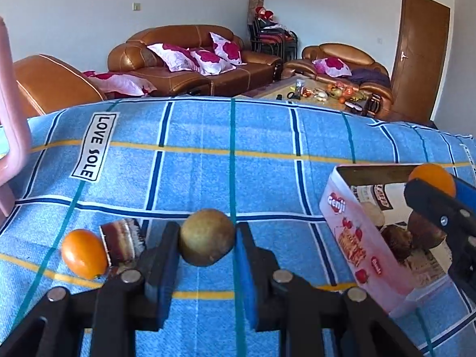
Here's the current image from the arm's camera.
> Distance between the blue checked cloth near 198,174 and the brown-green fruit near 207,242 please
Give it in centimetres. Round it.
Best guess: 15 cm.
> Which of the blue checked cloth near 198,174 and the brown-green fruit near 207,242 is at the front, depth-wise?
Going with the brown-green fruit.
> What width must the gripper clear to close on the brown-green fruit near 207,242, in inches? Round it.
Around 1 in across.
